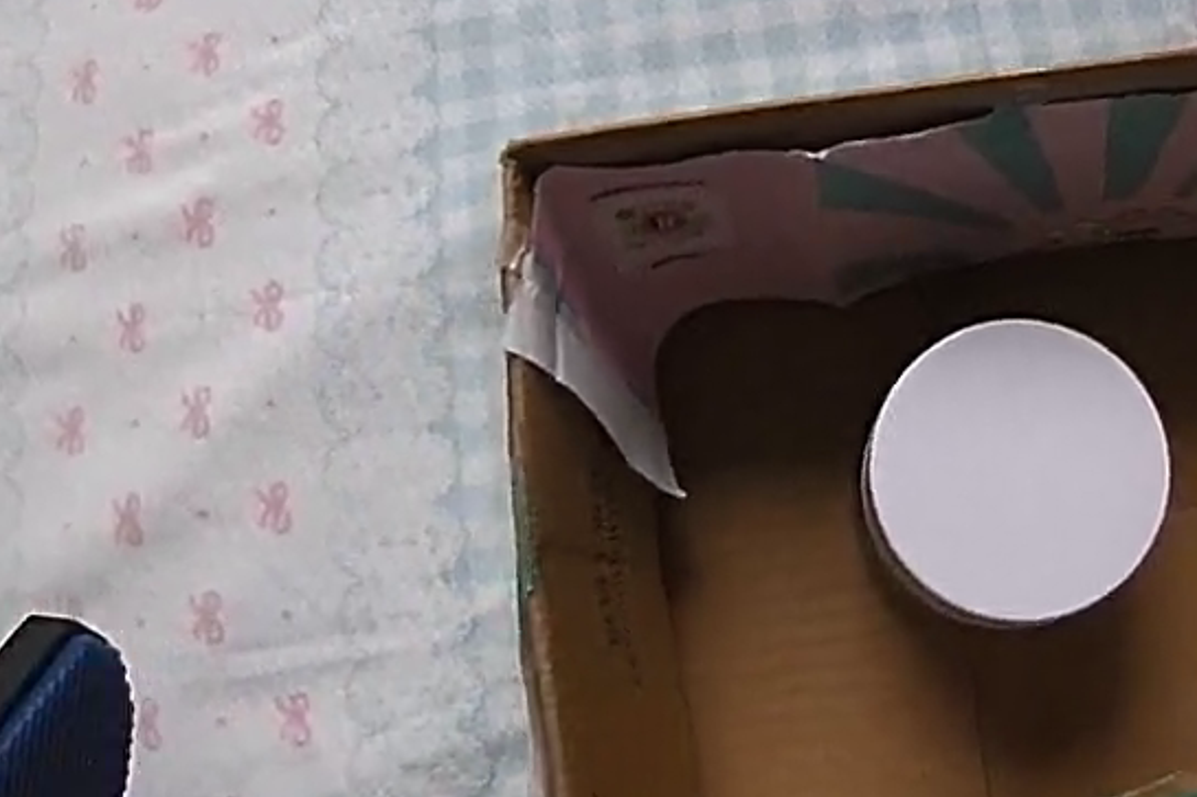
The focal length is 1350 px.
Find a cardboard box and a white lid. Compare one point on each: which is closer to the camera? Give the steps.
Cardboard box: at (793, 776), depth ≈ 31.4 cm
White lid: at (1013, 468), depth ≈ 28.2 cm
Depths: 28.2 < 31.4
Answer: white lid
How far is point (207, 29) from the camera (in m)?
0.407
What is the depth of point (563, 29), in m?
0.389
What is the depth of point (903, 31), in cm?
37.4
